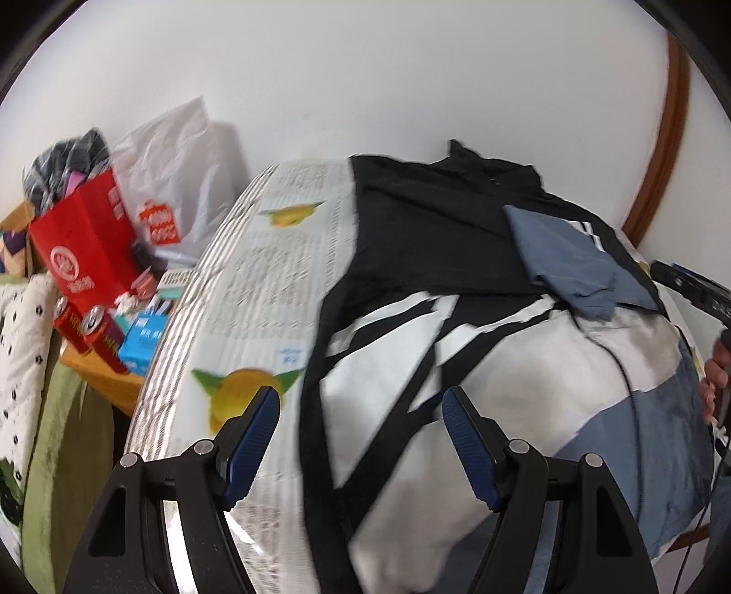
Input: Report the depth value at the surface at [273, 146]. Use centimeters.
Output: About 47.6 centimeters.
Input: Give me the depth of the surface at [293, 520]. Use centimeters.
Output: About 14.0 centimeters.
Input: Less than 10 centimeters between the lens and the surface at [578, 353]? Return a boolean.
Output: False
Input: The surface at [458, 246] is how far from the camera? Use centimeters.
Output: About 32.9 centimeters.
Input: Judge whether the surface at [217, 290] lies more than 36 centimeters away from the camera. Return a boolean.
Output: False
